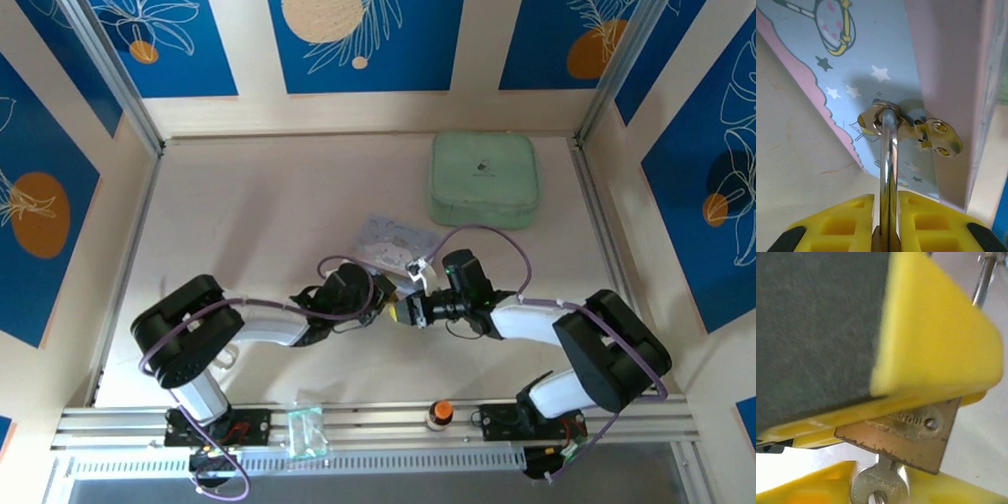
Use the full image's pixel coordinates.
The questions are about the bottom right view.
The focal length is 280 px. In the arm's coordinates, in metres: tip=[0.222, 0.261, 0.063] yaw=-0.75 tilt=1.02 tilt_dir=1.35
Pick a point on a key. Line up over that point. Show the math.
Key: pixel (879, 487)
Going straight down, the gripper lands at: (879, 474)
Offset right in the image ≈ 0.012 m
Offset up in the image ≈ -0.004 m
Image right, in the arm's axes = (cos(yaw), sin(yaw)) = (cos(-0.75), sin(-0.75)) = (0.732, -0.682)
Image up, in the arm's axes = (-sin(yaw), cos(yaw)) = (0.682, 0.732)
Move = offset right × image right + offset up × image up = 0.012 × (0.732, -0.682) + (-0.004) × (0.682, 0.732) = (0.006, -0.011) m
Target = tip + move = (0.222, 0.261) + (0.006, -0.011) = (0.228, 0.250) m
Length of the move = √(0.006² + (-0.011)²) = 0.013 m
Lined up already (within 0.02 m)? 0.013 < 0.02, so yes
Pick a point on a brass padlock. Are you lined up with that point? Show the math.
Brass padlock: pixel (905, 433)
Going straight down, the gripper lands at: (879, 474)
Offset right in the image ≈ 0.024 m
Offset up in the image ≈ 0.010 m
Image right, in the arm's axes = (cos(yaw), sin(yaw)) = (cos(-0.75), sin(-0.75)) = (0.732, -0.682)
Image up, in the arm's axes = (-sin(yaw), cos(yaw)) = (0.682, 0.732)
Move = offset right × image right + offset up × image up = 0.024 × (0.732, -0.682) + 0.010 × (0.682, 0.732) = (0.024, -0.009) m
Target = tip + move = (0.222, 0.261) + (0.024, -0.009) = (0.246, 0.252) m
Length of the move = √(0.024² + (-0.009)²) = 0.026 m
Lined up (within 0.02 m)? 0.026 ≥ 0.02, so no
